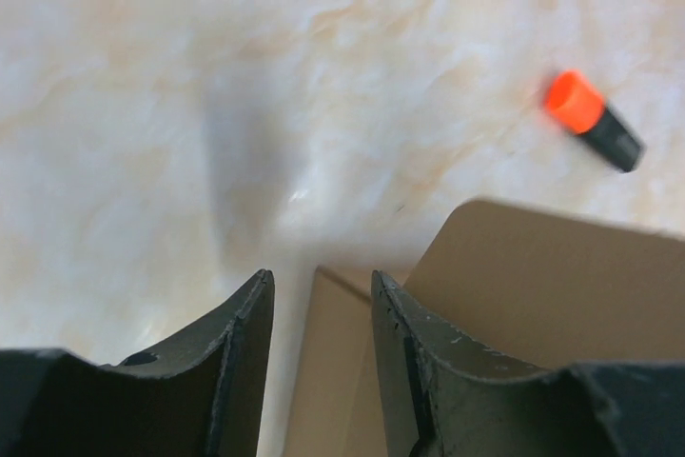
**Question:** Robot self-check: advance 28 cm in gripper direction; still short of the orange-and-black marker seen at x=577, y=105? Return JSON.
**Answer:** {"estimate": false}

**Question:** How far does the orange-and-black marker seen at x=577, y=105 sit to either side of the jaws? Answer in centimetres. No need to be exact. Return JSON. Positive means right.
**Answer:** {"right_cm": 15}

